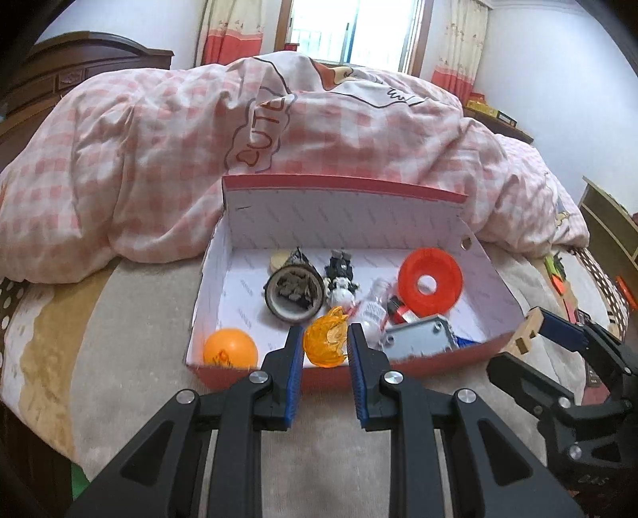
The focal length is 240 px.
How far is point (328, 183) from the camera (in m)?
0.23
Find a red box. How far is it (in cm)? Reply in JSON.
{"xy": [343, 184], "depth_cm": 22.7}
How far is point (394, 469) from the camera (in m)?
0.05
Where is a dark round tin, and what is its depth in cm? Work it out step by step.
Position in the image: (294, 294)
Edges: (274, 314), (317, 271)
Apparent span = √((317 - 274)² + (314 - 271)²) = 61 px
Actual span ≈ 5.0 cm
Distance from the camera = focal length · actual span / apparent span = 240 · 5.0 / 61 = 19.7 cm
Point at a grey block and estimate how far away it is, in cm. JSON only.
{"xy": [418, 339], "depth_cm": 19.1}
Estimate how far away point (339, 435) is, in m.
0.14
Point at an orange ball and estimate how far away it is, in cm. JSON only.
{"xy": [229, 347], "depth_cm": 14.4}
